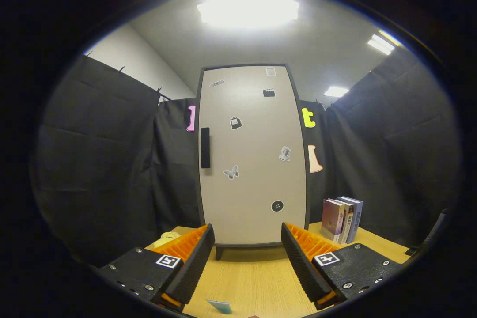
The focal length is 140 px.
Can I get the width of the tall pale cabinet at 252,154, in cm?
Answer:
33.9 cm
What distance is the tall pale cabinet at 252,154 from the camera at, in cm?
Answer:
43.5 cm
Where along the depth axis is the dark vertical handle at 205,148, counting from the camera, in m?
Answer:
0.427 m
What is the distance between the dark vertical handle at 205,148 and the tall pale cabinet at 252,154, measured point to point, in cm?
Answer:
14.7 cm
